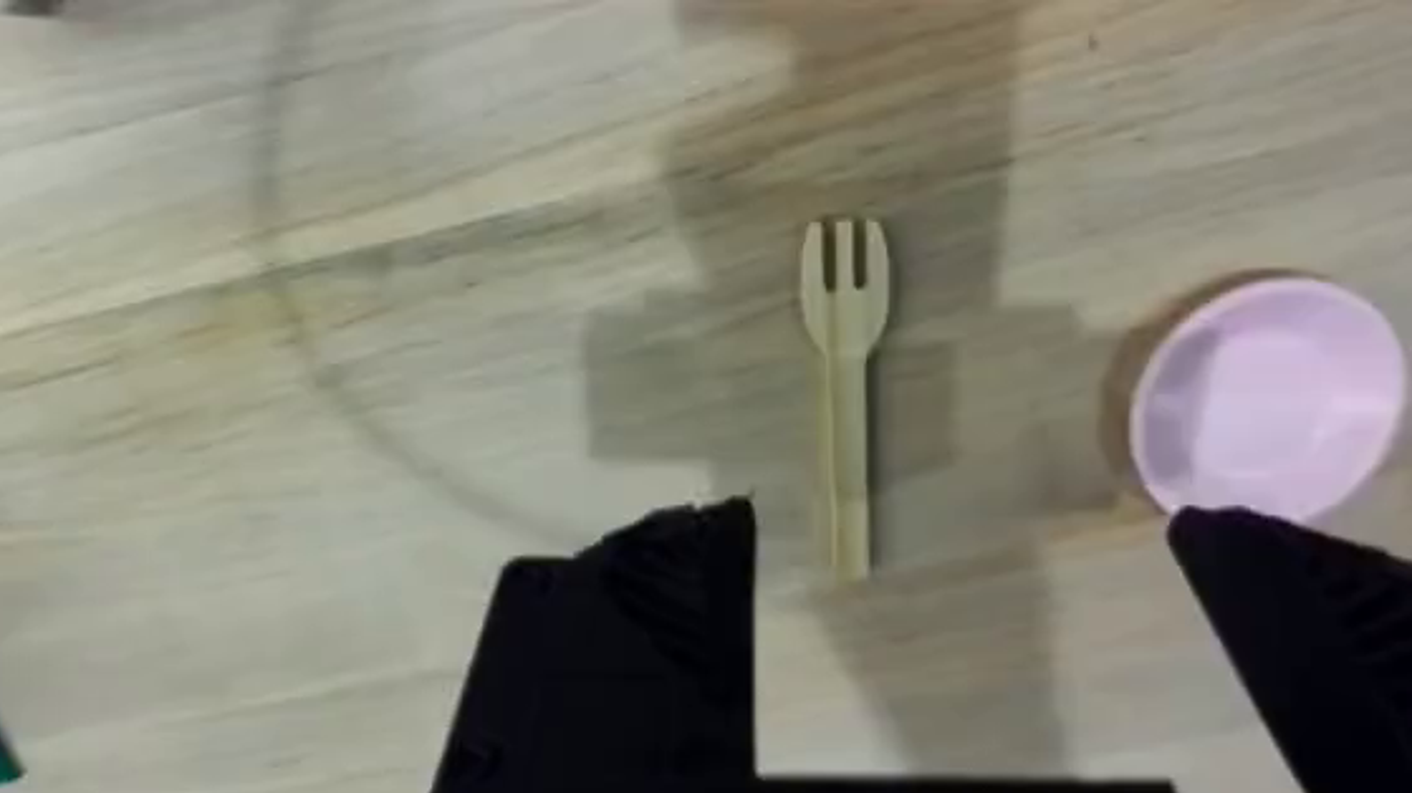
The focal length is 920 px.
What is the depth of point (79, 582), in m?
0.296
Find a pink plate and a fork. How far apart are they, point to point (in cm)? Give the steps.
Pink plate: pixel (1266, 405), depth ~ 27.5 cm
Fork: pixel (842, 261), depth ~ 26.1 cm
Difference across the image ~ 13.4 cm
Depth difference = 27.5 - 26.1 = 1.4 cm
Straight-line distance = sqrt(difference across the image**2 + depth difference**2) = sqrt(13.4**2 + 1.4**2) = 13.5 cm
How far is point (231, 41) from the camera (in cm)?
23.9
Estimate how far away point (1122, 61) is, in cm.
24.4
